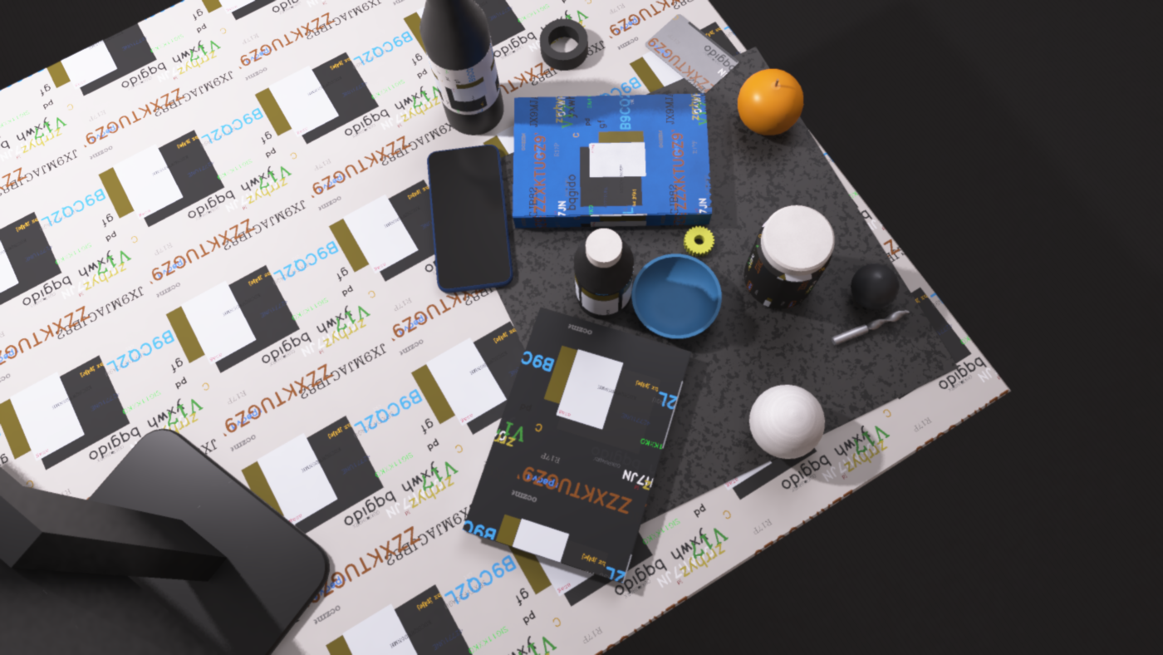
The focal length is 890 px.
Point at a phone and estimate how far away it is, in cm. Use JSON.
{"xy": [468, 219], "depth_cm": 87.3}
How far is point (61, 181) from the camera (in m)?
0.906
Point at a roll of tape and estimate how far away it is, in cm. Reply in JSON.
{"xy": [559, 32], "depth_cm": 93.4}
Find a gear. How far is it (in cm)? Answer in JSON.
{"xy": [701, 235], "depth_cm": 86.2}
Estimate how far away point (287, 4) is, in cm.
96.4
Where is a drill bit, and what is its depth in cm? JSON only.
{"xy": [866, 327], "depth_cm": 83.0}
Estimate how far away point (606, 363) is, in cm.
81.6
